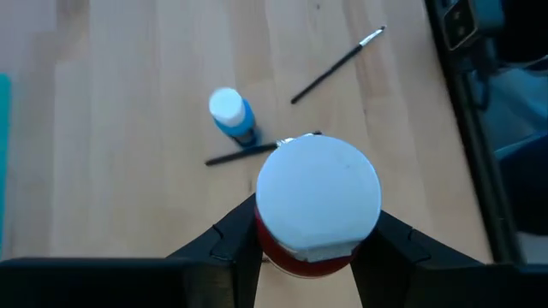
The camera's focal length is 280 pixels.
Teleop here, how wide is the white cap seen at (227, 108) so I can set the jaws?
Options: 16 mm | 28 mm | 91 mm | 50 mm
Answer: 28 mm
